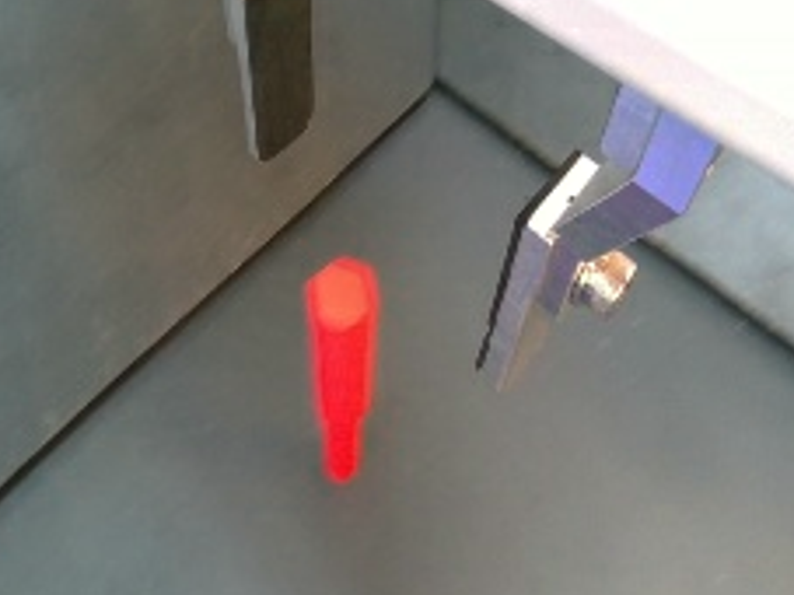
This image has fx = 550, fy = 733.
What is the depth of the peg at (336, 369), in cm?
20.5
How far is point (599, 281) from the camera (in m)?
0.118
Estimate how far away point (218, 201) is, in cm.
30.2
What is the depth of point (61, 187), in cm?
25.9
